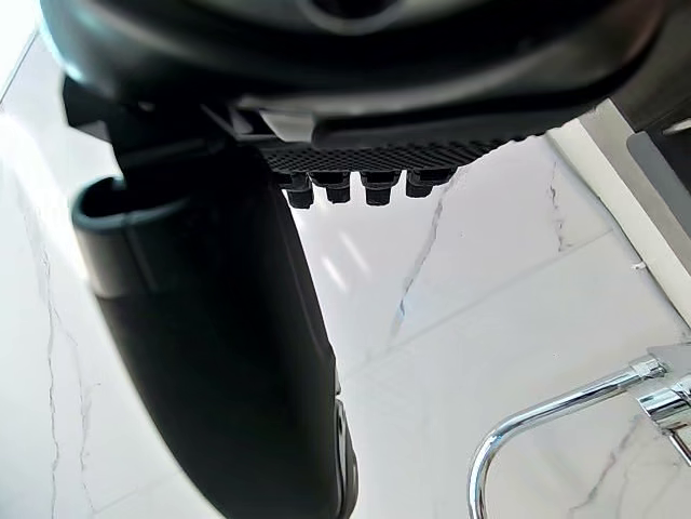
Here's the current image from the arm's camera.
Q1. Let me know the depth of the spot at pixel (x=320, y=350).
A1. Somewhere near 2.7 inches.

Q2. distance camera the spot at pixel (x=603, y=254)
A2. Roughly 14.6 inches.

Q3. Where along the depth axis is the spot at pixel (x=98, y=415), counting from the camera?
A3. Depth: 26.8 inches.

Q4. how far past the spot at pixel (x=187, y=473) is the spot at pixel (x=365, y=474), depth-wise
A4. Depth difference is 17.8 inches.

Q5. In this picture, how far from the camera is the spot at pixel (x=491, y=336)?
A5. The spot at pixel (x=491, y=336) sits about 16.6 inches away.

Q6. Given 30 inches, is the spot at pixel (x=588, y=441) nearer the camera than that?
A6. yes

